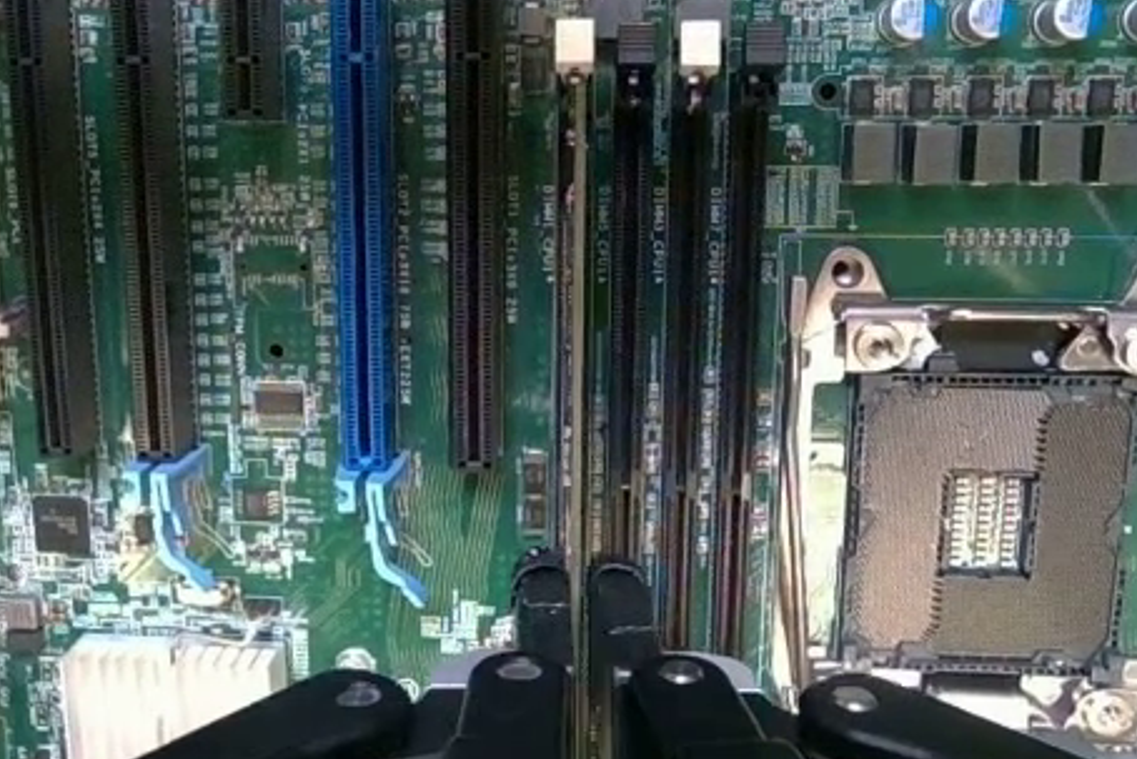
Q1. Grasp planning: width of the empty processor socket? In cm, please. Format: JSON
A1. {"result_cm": 4.8}

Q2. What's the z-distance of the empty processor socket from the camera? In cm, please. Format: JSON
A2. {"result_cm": 18.4}

